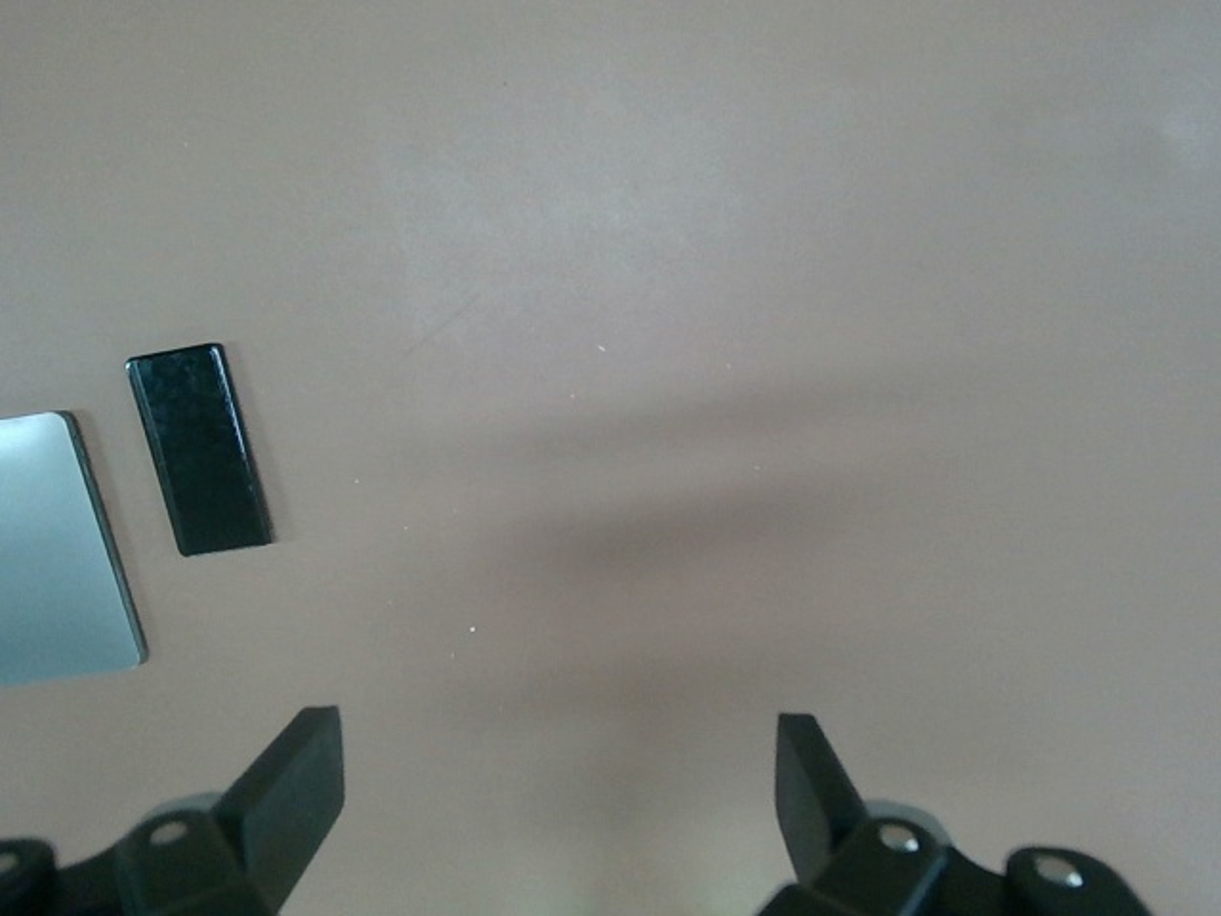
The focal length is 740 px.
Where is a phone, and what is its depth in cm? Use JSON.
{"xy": [184, 386], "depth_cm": 55.5}
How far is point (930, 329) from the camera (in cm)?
54.1
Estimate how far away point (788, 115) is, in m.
0.51
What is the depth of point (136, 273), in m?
0.54
